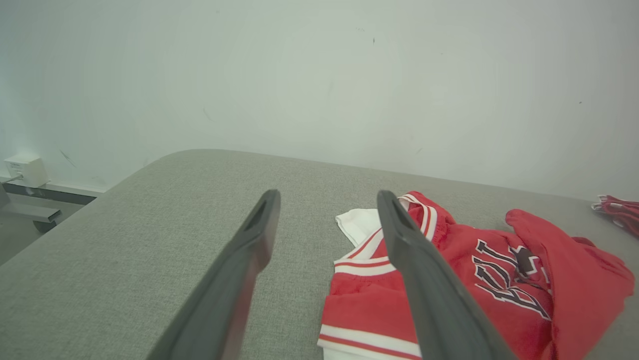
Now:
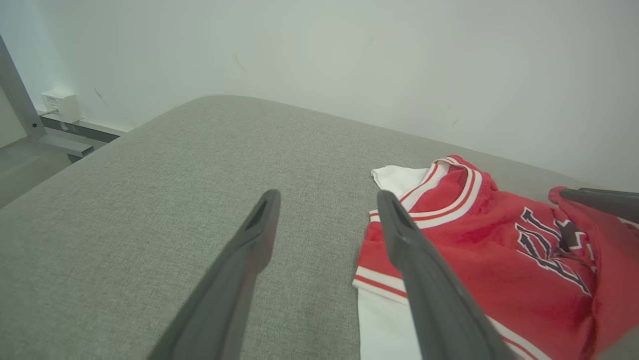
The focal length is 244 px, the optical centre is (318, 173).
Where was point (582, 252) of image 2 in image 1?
[538, 276]
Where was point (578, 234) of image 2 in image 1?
[531, 258]
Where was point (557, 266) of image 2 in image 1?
[513, 295]
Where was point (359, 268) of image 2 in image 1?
[323, 326]
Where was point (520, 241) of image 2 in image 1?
[477, 274]
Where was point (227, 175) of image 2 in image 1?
[191, 240]
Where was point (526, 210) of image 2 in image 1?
[480, 242]
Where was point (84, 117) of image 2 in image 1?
[51, 180]
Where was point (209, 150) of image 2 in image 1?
[174, 214]
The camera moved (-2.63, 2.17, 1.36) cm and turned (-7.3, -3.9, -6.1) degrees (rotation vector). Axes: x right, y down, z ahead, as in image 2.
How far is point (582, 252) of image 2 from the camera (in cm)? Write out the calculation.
Same point in image 1: (538, 276)
Lens distortion: too large to triangulate
Estimated depth ≈ 21.8 cm
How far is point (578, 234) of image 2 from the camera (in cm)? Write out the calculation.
Same point in image 1: (531, 258)
Lens distortion: too large to triangulate
Estimated depth ≈ 22.5 cm
